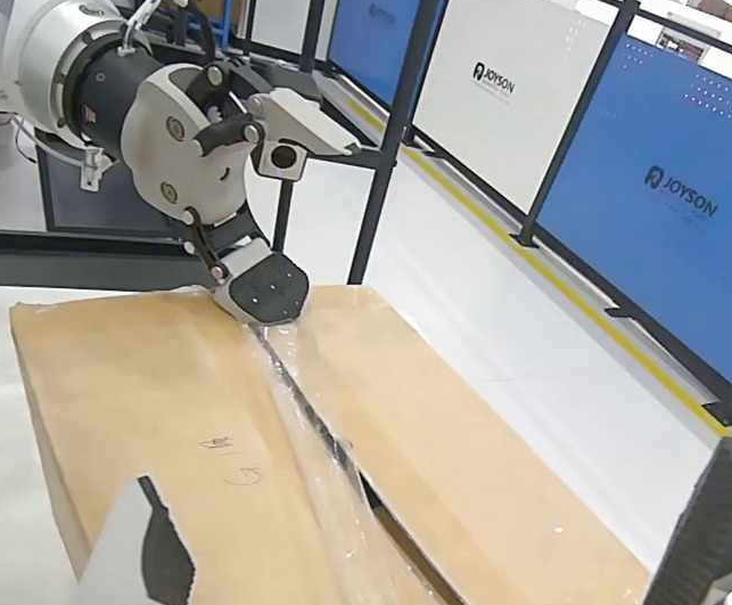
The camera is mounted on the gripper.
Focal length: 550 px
The camera depth at the spot at pixel (x=337, y=5) is 407 centimetres.
Comparing the spot at pixel (x=428, y=480) with the spot at pixel (x=403, y=74), the object at greater depth is the spot at pixel (x=403, y=74).
The range from the camera to the spot at pixel (x=595, y=577) is 23 centimetres.
The camera sees the spot at pixel (x=71, y=67) at a depth of 36 centimetres.
The camera's distance to the spot at pixel (x=654, y=313) comes out to 239 centimetres.
The segment joining the spot at pixel (x=403, y=74) and the spot at pixel (x=654, y=313) has a length of 202 centimetres.
The direct distance between the spot at pixel (x=462, y=262) and the spot at pixel (x=71, y=67) works out to 217 centimetres.
The spot at pixel (x=462, y=262) has a depth from the camera of 246 centimetres.
